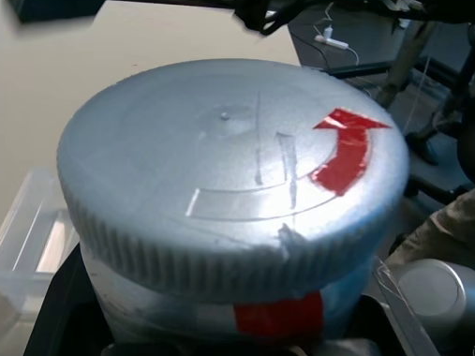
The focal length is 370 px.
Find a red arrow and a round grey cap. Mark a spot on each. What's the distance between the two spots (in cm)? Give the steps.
Red arrow: pixel (336, 174), depth ≈ 6.1 cm
Round grey cap: pixel (224, 181), depth ≈ 6.2 cm
Difference in the image plane ≈ 1.9 cm
Depth difference = 6.2 − 6.1 = 0.1 cm
Distance = √(difference in the image plane² + depth difference²) = √(1.9² + 0.1²) = 1.9 cm
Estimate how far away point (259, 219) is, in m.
0.056
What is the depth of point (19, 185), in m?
0.324
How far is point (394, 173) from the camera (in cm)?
6.1
